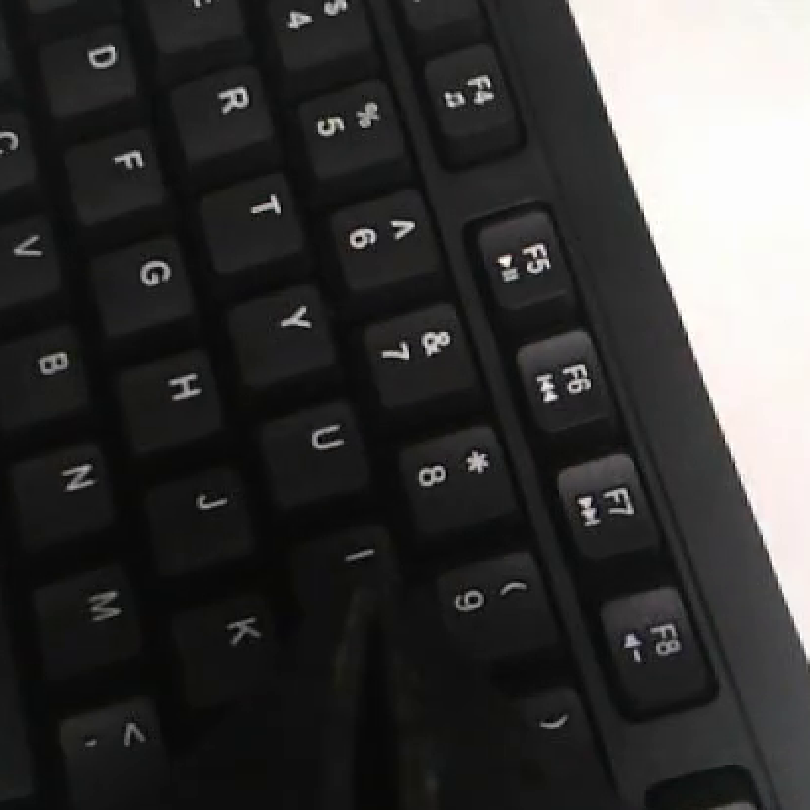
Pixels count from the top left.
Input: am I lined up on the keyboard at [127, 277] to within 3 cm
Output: no
